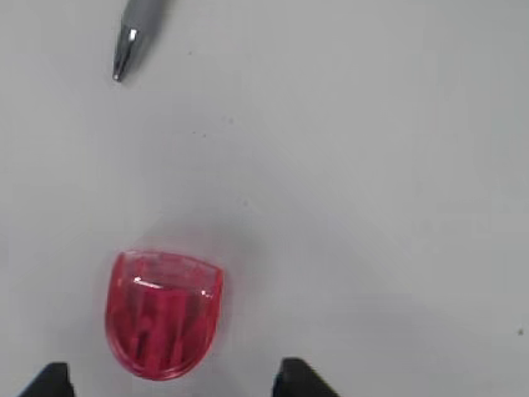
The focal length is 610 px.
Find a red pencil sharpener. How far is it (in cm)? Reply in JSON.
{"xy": [162, 315], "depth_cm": 19.8}
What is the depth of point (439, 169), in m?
0.200
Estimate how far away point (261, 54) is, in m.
0.199
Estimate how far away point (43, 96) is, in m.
0.205
